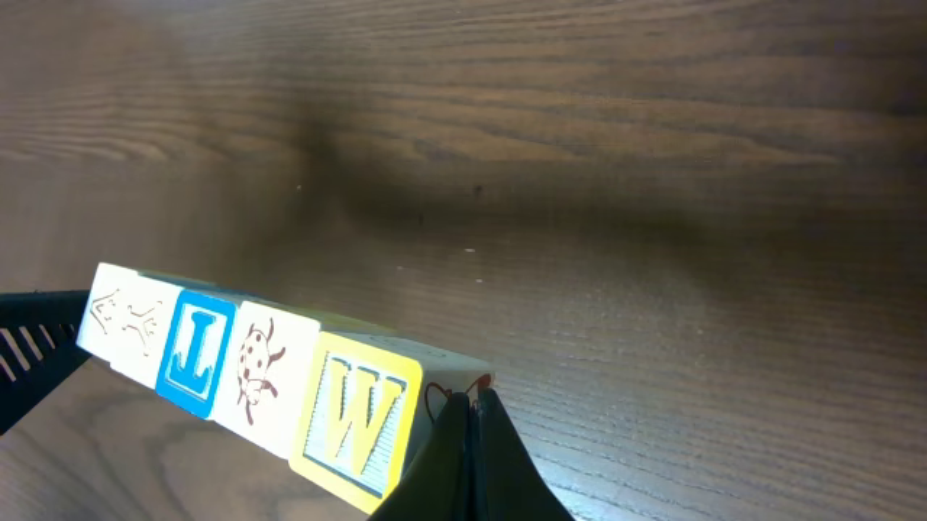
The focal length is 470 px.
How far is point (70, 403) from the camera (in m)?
0.38
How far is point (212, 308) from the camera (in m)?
0.12
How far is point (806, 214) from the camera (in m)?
0.19
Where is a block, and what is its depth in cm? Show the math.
Location: (275, 335)
Edge pixels: (249, 441), (280, 309)
Apparent span = sqrt((280 - 249)^2 + (441 - 309)^2) = 136 px
Physical span: about 3.1 cm
Distance = focal length * physical span / apparent span = 470 * 3.1 / 136 = 10.7 cm
